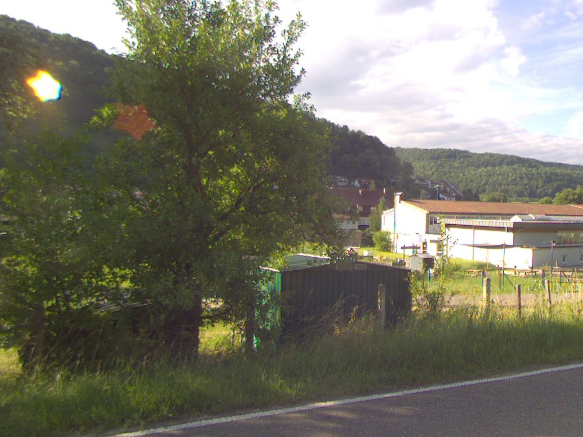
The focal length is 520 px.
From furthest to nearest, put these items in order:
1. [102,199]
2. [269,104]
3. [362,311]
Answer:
1. [362,311]
2. [102,199]
3. [269,104]

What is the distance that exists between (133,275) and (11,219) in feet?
6.09

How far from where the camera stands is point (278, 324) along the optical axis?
813 cm

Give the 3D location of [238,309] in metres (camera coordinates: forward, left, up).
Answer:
(7.18, 0.70, -1.19)

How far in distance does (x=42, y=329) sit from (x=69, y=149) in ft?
7.95

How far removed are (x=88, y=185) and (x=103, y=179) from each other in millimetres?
1189

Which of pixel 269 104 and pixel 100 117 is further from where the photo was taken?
pixel 100 117

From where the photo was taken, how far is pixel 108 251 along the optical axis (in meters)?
5.61

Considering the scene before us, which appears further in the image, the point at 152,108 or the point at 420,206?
the point at 420,206

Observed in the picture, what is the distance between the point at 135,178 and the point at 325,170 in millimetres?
2894

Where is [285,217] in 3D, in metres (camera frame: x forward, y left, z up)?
(6.29, 0.06, 0.01)

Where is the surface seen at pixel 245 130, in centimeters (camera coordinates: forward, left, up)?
(667, 54, 106)

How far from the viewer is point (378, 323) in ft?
25.4

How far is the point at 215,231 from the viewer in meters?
7.28

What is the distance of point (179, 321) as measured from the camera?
8403 millimetres

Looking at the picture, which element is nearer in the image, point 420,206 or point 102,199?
point 102,199

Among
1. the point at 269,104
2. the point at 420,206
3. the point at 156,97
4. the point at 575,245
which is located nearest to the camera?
the point at 269,104

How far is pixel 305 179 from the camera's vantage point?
7.00 m

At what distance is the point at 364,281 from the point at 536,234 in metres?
54.0

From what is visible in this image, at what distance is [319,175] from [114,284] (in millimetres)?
3220

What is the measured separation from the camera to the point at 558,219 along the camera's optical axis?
183 feet

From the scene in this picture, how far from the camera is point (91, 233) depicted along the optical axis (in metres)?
5.07

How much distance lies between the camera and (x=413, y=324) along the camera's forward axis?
757cm
